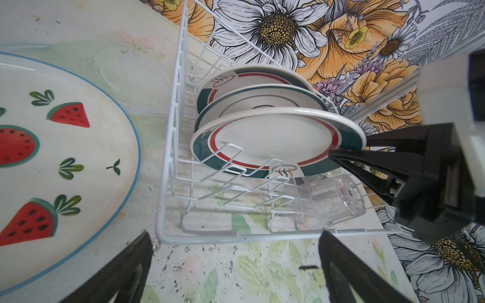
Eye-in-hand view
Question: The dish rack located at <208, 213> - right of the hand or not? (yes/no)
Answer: No.

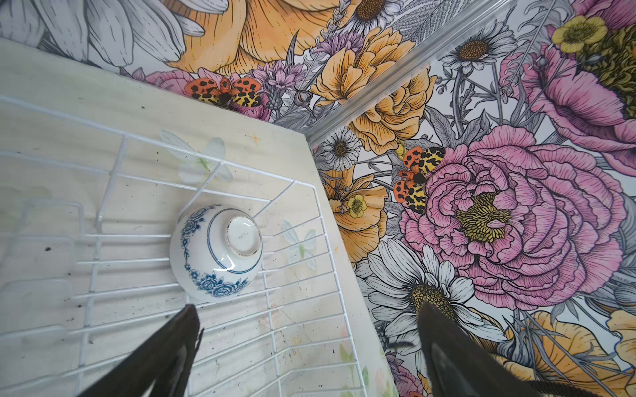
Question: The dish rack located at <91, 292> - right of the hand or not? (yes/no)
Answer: No.

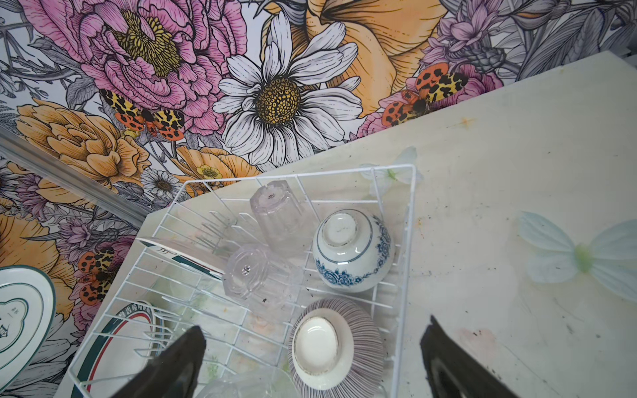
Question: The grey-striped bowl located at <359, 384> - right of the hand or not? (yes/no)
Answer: Yes.

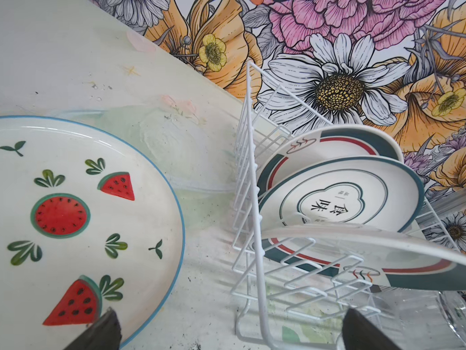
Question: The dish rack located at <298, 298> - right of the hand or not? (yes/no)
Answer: Yes.

